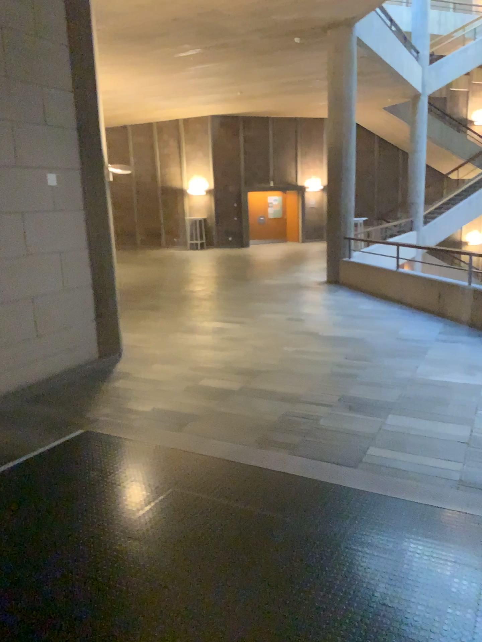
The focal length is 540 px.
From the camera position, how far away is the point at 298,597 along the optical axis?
2.21 m

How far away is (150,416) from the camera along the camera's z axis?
14.0 feet

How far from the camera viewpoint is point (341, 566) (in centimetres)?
239

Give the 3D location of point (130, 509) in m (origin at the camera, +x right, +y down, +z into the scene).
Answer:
(-0.59, 1.05, 2.89)

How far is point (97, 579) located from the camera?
2326 millimetres

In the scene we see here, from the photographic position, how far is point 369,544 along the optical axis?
2561 mm

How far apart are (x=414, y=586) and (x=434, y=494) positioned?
878 millimetres

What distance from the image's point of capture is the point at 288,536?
263 centimetres

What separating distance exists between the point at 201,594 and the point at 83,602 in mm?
477

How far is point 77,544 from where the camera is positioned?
8.43ft

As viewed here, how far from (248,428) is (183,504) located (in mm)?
1149

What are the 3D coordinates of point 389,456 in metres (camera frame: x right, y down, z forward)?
(0.97, 0.93, 3.51)

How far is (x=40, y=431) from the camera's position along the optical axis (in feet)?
13.4

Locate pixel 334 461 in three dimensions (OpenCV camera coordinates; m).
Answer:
(0.60, 0.95, 3.46)

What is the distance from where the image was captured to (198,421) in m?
4.16
